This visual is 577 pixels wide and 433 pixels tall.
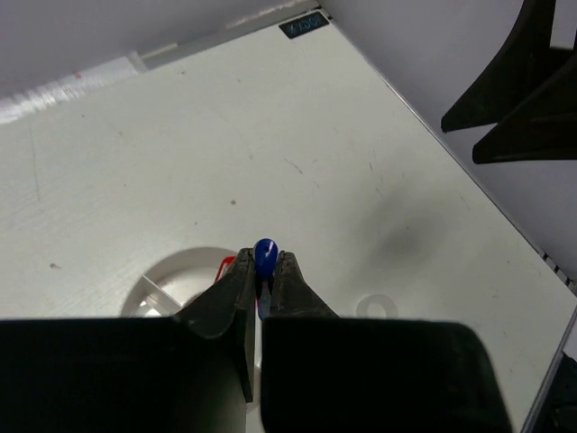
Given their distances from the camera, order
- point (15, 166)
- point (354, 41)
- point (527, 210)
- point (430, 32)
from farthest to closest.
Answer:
point (354, 41), point (527, 210), point (430, 32), point (15, 166)

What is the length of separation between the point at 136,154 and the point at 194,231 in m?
0.12

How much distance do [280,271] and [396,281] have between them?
41.6cm

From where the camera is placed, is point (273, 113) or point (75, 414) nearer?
point (75, 414)

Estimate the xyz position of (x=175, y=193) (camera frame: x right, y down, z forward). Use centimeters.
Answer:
(-12.9, -3.2, 42.9)

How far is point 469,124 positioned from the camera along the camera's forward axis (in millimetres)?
293

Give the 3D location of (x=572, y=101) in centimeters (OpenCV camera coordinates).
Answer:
(16.7, -6.8, 20.1)

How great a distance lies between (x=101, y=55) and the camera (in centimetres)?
45.0

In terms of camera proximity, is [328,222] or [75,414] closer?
[75,414]

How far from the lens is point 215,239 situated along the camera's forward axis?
0.43 metres

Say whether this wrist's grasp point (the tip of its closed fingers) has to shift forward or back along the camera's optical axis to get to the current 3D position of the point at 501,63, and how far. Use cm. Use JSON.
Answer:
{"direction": "forward", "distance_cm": 11.9}

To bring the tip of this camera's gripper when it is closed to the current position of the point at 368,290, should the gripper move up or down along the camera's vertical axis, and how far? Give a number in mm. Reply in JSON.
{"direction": "down", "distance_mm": 77}

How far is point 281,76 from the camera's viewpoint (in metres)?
0.56

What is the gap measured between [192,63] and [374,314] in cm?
43.3

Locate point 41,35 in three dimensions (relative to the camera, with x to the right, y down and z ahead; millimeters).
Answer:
(-257, -198, 376)

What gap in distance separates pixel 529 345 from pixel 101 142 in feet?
2.20

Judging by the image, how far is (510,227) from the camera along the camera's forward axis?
0.62m

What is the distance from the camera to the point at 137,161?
1.402 ft

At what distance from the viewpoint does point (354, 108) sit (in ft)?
1.94

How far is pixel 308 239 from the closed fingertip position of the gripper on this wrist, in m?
0.32

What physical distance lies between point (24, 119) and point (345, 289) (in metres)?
0.43

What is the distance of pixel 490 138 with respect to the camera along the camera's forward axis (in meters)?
0.22

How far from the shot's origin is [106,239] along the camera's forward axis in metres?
0.38

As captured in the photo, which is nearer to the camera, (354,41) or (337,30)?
(337,30)

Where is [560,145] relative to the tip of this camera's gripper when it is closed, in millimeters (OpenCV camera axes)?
(175, -62, 64)

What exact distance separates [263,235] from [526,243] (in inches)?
19.20

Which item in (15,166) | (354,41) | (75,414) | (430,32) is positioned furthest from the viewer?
(354,41)
